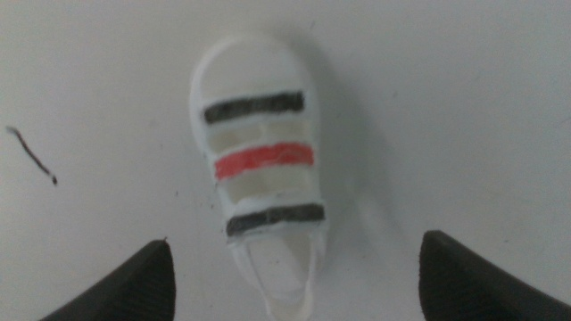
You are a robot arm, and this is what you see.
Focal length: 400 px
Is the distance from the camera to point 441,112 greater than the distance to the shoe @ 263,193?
Yes
